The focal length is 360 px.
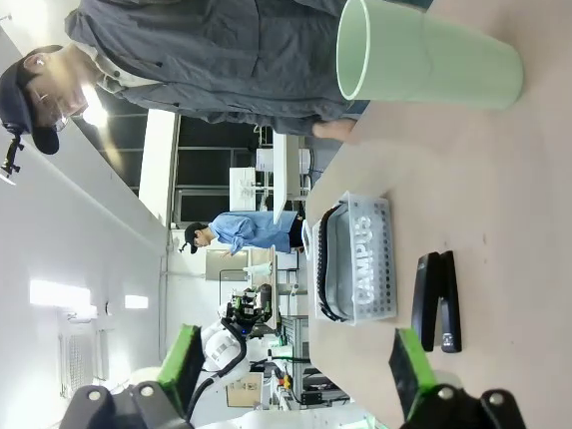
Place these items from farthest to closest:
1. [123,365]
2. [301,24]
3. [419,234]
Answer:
[123,365] → [301,24] → [419,234]

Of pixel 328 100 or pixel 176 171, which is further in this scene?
pixel 176 171

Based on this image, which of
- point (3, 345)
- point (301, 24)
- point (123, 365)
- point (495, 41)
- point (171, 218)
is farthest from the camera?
point (171, 218)

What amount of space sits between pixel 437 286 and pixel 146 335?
4.62m

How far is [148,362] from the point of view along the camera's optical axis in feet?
13.69

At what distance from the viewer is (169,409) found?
0.269ft

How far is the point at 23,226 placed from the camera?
2.05m

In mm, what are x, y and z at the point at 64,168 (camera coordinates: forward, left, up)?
(2688, 1912, 414)

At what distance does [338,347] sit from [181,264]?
187.94 inches

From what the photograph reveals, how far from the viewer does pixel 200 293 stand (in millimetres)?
5194

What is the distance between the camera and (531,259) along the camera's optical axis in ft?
0.85

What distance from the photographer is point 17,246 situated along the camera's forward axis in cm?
194.9

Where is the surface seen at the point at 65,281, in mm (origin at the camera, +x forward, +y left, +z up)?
(2542, 1815, -547)

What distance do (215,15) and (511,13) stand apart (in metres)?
0.50

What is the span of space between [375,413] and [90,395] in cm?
63.6

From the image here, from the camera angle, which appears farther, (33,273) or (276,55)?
(33,273)

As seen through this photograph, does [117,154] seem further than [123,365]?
Yes

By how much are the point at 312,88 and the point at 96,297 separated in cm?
319.9

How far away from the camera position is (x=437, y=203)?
0.42 meters

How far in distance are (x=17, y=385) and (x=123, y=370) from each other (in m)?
1.83

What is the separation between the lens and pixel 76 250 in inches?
109.97

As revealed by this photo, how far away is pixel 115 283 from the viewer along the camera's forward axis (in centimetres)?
358.2

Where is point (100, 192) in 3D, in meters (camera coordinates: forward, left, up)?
(3.404, 1.931, 0.244)
